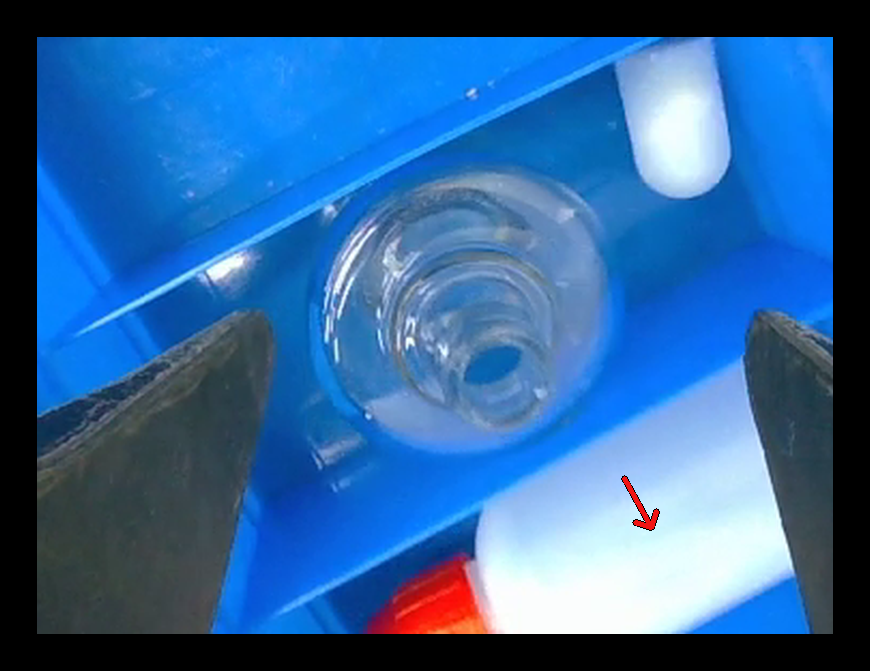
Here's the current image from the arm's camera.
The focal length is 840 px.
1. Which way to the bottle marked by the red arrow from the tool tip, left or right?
Right
